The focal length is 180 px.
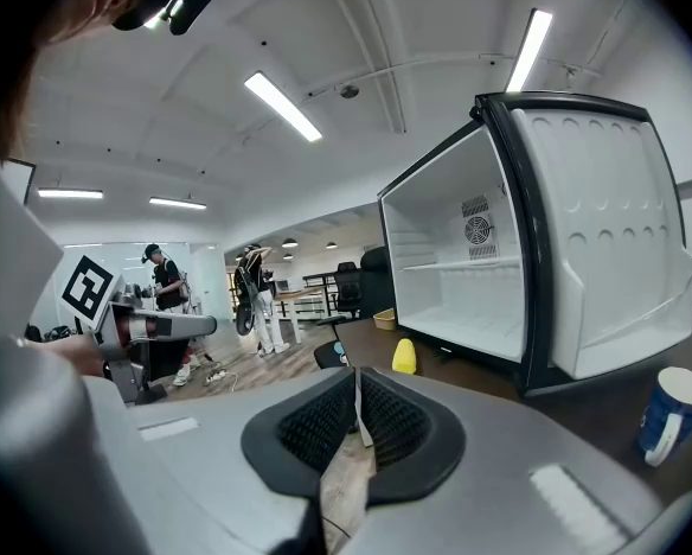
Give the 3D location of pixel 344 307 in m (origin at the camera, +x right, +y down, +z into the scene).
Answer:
(-0.034, 0.536, 3.146)

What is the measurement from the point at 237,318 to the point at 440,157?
110.27 inches

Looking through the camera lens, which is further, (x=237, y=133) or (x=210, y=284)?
(x=210, y=284)

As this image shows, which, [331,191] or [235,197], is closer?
[331,191]

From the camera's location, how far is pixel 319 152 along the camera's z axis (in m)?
3.294

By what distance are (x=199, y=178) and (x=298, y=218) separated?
259.5 cm

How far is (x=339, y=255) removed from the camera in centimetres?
487.7

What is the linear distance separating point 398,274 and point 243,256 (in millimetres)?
2427

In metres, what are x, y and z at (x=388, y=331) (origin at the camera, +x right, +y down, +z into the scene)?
(0.159, 0.206, 0.656)

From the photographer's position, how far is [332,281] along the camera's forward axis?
3794 mm

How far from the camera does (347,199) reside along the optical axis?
332.0 cm

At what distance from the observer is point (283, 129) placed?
8.412 feet

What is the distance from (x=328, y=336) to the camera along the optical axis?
9.401 ft

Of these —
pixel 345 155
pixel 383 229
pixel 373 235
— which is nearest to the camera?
pixel 383 229

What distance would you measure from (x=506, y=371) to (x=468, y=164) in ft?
1.511

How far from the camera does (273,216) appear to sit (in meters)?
3.947

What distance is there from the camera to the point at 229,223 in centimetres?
447.4

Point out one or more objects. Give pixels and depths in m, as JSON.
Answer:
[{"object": "fridge", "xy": [465, 288], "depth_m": 0.540}, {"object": "corn", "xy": [405, 356], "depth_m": 0.387}]
